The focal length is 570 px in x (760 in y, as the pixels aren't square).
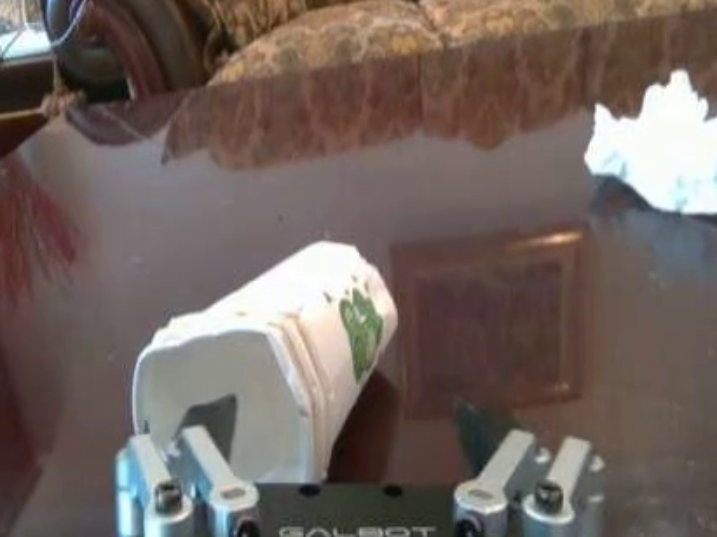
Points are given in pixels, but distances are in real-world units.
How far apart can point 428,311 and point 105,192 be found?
1.129 ft

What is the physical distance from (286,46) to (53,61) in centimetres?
52.6

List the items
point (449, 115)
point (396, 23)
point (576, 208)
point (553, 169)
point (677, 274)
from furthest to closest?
point (396, 23) → point (449, 115) → point (553, 169) → point (576, 208) → point (677, 274)

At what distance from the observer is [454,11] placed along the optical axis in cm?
132.3

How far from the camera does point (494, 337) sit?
0.977ft

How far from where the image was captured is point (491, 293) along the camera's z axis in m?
0.329

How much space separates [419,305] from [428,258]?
0.043 m

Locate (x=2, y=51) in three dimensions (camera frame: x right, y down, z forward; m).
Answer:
(-0.854, -0.390, 1.260)

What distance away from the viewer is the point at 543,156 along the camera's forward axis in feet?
1.569

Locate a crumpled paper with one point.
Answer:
[679, 156]

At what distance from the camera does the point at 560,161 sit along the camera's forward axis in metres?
0.472

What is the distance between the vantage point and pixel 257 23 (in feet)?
4.255

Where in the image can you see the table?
[7,384]

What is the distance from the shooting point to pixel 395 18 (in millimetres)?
1293

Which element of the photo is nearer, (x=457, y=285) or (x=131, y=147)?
(x=457, y=285)

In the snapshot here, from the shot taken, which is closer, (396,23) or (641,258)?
(641,258)

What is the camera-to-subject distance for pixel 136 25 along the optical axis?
113.4 centimetres

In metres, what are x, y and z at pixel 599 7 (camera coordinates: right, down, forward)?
(0.467, -0.383, 1.125)

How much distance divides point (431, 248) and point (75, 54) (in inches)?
42.03

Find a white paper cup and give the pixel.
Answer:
(269, 365)
